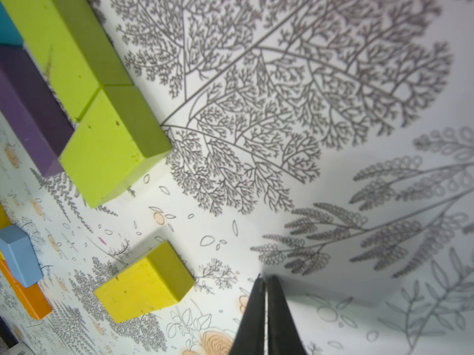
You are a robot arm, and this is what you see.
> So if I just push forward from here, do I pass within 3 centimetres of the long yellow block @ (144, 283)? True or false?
False.
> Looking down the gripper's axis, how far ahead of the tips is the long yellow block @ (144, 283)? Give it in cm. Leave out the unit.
1.5
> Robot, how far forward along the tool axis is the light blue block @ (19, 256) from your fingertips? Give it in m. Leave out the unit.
0.089
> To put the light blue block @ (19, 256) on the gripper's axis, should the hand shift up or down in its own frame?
down
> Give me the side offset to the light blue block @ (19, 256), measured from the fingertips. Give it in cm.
left by 24.9
